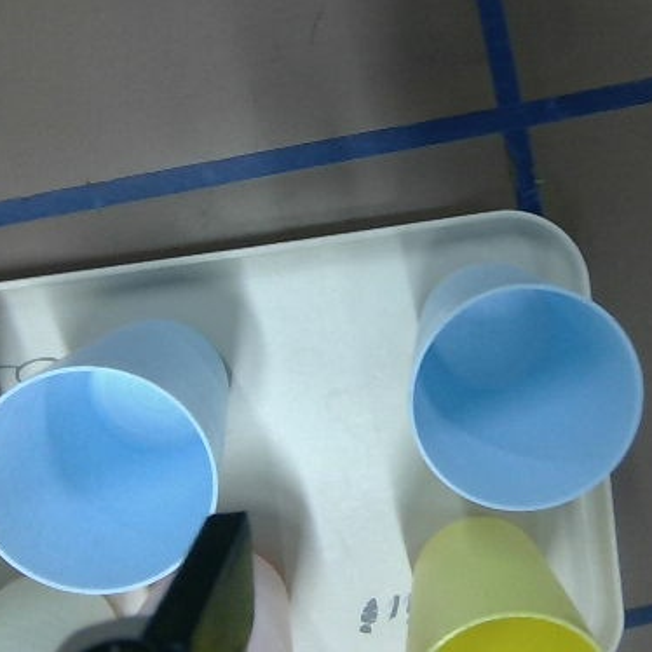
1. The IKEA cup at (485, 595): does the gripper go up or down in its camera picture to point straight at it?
Down.
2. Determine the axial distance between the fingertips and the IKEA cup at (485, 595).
12.8 cm.
